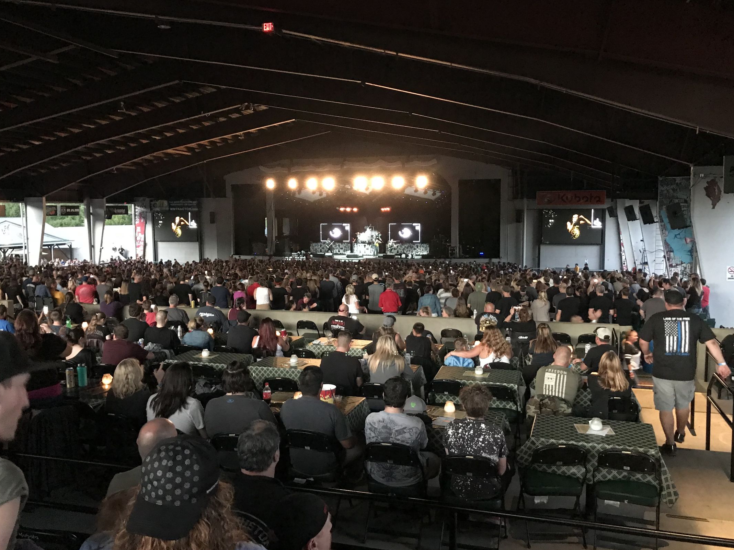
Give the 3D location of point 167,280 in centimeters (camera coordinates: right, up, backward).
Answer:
(-519, -13, -1558)

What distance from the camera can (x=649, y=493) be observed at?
15.6ft

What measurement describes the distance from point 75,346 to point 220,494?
6560mm

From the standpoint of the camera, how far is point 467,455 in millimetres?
4604

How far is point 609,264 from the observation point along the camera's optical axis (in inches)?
1163

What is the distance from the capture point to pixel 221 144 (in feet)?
94.0

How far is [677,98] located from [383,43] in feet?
13.0

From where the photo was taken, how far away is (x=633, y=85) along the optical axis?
7.76 meters

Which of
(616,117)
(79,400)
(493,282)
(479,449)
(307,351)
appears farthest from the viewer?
(493,282)

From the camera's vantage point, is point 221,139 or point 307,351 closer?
point 307,351

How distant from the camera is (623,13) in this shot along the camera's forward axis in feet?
22.8

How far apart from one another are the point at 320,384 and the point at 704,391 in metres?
7.36

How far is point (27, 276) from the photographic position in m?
19.6

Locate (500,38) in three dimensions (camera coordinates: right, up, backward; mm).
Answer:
(1630, 2901, -7405)

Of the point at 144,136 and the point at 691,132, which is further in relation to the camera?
the point at 144,136

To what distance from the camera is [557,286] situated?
570 inches

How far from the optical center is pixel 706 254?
13.4m

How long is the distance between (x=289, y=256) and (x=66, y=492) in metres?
31.3

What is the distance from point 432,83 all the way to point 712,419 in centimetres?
728

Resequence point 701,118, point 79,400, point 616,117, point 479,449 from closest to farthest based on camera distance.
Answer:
point 479,449, point 79,400, point 701,118, point 616,117

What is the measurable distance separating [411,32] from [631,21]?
2.96m

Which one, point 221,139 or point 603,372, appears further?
point 221,139

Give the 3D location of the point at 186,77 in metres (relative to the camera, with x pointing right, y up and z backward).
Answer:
(-4.42, 4.83, -14.67)
